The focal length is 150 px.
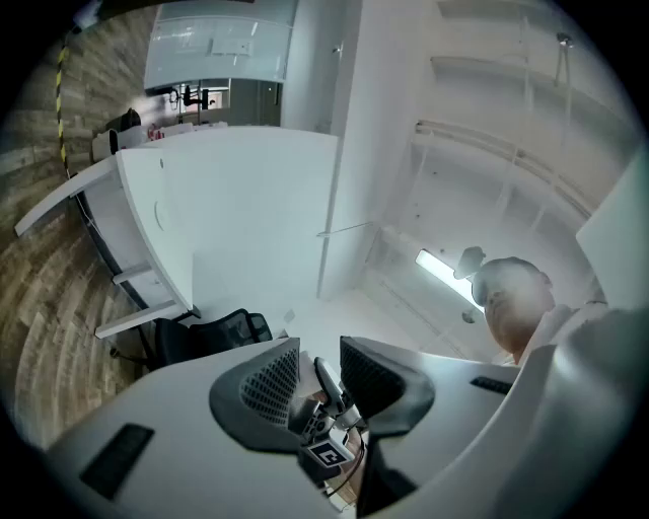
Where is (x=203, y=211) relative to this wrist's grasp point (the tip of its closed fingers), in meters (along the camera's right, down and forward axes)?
(-0.947, -0.438, 0.867)

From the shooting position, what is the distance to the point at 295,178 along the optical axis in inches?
50.70

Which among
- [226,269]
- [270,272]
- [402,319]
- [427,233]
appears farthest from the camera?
[402,319]

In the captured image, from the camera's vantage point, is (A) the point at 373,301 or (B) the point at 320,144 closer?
(B) the point at 320,144

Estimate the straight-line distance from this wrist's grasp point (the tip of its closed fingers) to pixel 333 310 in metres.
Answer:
2.700

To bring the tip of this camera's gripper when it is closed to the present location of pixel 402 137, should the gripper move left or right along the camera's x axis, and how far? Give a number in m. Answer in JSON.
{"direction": "right", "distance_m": 1.032}

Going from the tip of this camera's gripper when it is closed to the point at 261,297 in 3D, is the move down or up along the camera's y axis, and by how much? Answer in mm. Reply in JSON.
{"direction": "down", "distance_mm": 422}

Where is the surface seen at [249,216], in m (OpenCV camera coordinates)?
(-0.653, -0.390, 1.239)

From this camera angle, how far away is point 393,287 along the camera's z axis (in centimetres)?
261.7

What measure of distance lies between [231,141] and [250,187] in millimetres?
380

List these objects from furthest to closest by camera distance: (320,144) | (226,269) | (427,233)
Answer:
(427,233)
(226,269)
(320,144)

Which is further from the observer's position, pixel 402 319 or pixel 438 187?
pixel 402 319

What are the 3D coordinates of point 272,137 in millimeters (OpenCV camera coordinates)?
(-404, -961, 965)

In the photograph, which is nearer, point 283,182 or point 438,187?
point 283,182

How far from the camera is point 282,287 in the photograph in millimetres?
1998

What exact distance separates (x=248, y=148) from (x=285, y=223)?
2.478 feet

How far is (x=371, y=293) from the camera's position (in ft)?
9.614

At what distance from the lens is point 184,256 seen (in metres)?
0.828

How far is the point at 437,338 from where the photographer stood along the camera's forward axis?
1.986 metres

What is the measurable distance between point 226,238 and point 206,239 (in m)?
0.175

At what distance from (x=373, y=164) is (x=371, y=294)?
2280 mm

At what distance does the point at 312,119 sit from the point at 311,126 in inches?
5.90

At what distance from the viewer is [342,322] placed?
2509 millimetres

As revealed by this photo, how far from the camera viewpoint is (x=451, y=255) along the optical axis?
5.975 ft

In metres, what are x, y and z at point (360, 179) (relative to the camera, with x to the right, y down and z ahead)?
(0.429, -0.963, 1.670)

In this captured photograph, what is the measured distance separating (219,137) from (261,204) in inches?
24.47

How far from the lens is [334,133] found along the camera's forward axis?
4.250 ft
